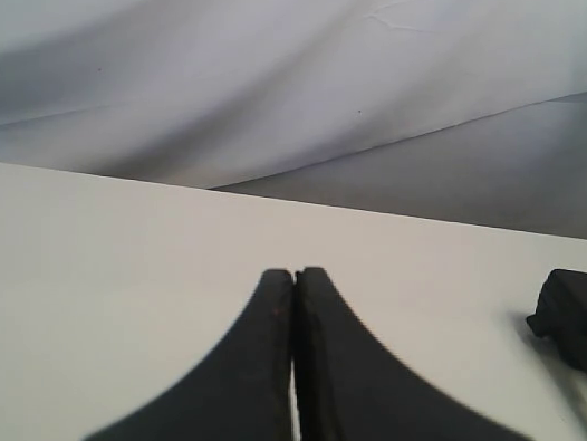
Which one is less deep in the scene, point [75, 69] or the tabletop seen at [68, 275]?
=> tabletop seen at [68, 275]
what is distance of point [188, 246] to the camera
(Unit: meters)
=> 0.577
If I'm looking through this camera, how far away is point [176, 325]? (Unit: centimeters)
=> 46.3
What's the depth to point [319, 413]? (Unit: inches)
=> 2.8
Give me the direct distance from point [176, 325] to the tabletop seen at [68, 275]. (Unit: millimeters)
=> 119
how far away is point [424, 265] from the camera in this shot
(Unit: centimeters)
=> 62.3
